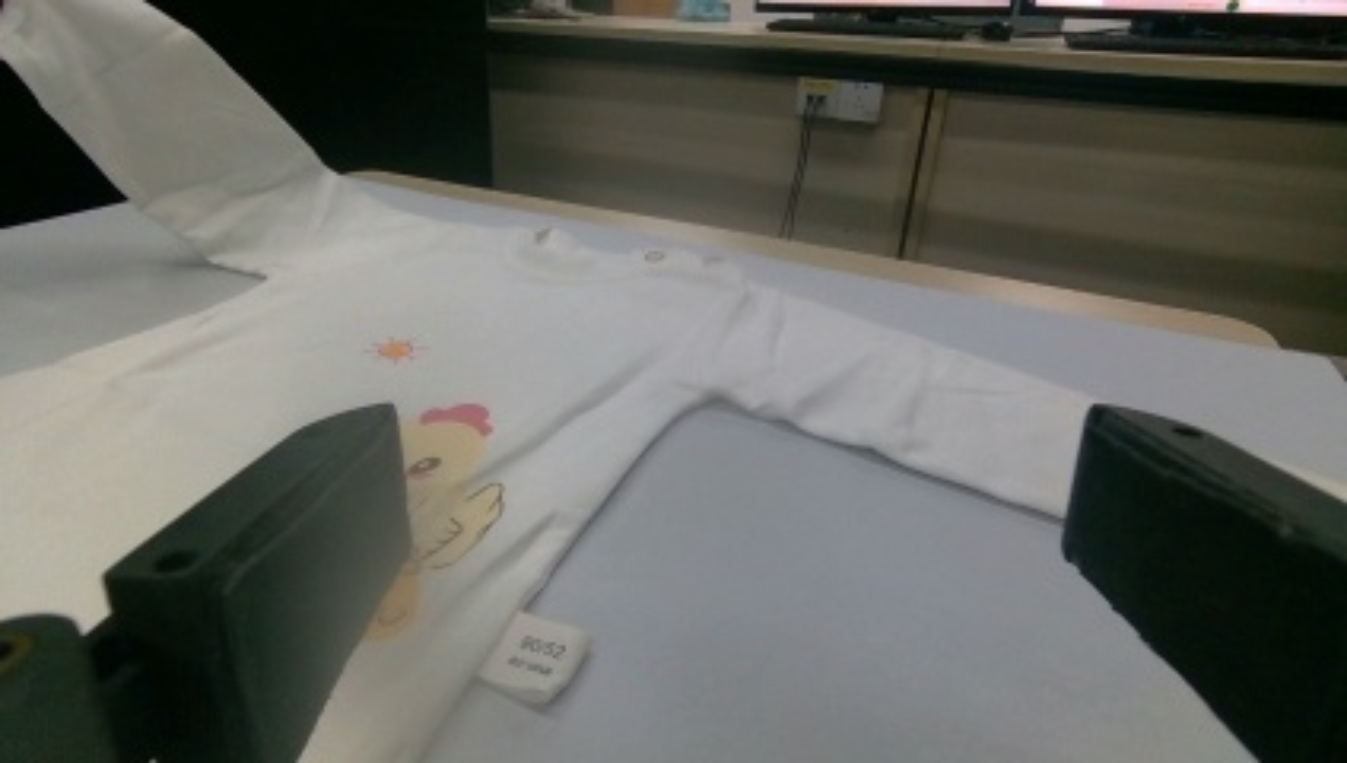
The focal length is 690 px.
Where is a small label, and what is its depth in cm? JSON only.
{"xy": [535, 659], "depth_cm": 18.2}
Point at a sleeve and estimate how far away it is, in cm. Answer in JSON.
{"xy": [169, 122], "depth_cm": 39.1}
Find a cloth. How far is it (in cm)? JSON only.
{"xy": [541, 341], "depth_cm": 34.0}
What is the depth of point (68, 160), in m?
0.73
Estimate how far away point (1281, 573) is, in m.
0.06
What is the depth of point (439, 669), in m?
0.18
